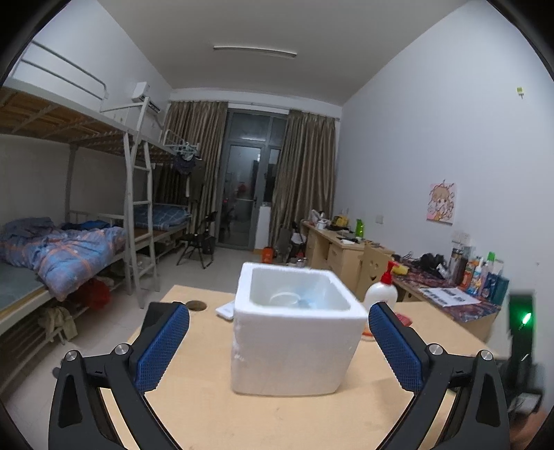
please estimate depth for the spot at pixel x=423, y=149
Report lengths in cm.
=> About 143 cm from the camera.
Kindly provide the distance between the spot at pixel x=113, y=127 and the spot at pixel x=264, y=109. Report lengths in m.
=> My estimate is 3.05 m.
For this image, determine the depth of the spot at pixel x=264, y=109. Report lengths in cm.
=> Close to 345 cm.
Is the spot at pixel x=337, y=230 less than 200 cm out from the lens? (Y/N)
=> N
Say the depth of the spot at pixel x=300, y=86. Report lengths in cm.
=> Close to 299 cm.
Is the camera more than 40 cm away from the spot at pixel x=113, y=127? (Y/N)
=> Y
